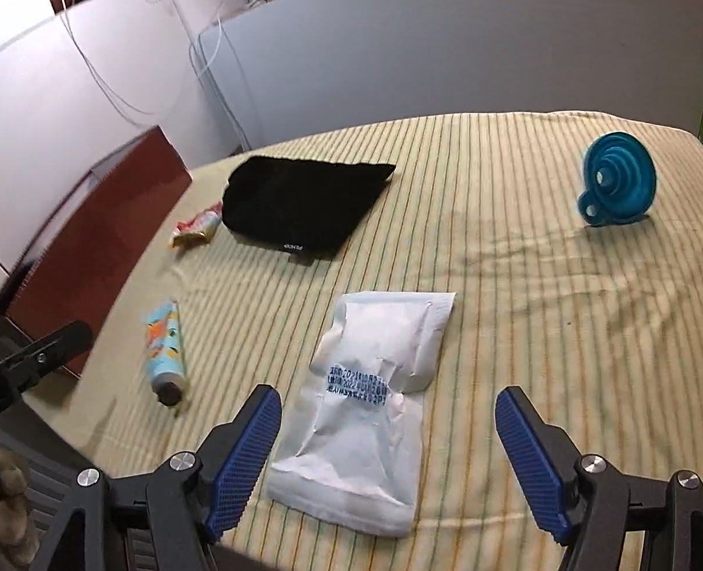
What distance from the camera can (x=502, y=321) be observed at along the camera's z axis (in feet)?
0.577

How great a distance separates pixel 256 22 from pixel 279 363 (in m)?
0.730

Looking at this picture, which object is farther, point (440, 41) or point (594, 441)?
point (440, 41)

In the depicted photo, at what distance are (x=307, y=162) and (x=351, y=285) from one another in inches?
6.01

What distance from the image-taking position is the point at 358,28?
567 millimetres

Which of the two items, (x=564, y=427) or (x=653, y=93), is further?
(x=653, y=93)

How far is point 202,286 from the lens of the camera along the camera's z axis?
28.1cm

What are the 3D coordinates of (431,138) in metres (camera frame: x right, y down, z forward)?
(0.074, -0.142, 0.318)

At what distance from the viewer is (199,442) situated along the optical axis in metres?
0.186

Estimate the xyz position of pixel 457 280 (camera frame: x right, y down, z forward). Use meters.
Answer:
(0.061, -0.003, 0.199)

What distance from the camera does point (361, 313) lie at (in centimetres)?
19.1

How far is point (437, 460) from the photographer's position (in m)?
0.141

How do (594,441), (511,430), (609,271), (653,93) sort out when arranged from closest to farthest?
(511,430) < (594,441) < (609,271) < (653,93)

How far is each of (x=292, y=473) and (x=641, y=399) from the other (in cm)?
17.2

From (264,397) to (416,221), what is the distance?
17.8cm

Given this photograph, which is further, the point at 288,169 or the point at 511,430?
the point at 288,169

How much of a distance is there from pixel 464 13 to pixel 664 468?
713 mm

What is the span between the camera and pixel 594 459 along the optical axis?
0.206 ft

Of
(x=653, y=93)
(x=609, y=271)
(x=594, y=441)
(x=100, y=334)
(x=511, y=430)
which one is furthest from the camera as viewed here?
(x=653, y=93)

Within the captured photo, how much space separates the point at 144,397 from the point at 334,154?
0.947ft

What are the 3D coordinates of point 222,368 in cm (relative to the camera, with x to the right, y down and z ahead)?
(-8.5, 5.3, 21.7)

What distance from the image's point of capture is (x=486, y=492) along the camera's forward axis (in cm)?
12.4

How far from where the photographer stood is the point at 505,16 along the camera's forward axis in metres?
0.474
